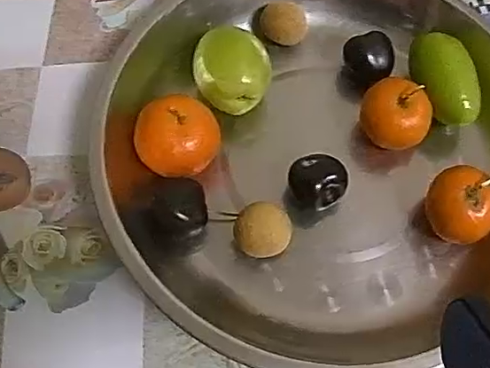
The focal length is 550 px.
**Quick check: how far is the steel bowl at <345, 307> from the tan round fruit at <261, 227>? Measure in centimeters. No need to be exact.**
My estimate is 5 cm.

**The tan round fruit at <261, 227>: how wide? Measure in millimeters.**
26 mm wide.

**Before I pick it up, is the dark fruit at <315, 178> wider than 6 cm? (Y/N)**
N

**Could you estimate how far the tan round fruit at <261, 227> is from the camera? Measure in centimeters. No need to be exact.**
Estimated at 24 cm.

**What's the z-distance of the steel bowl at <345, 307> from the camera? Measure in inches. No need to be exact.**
9 in from the camera.

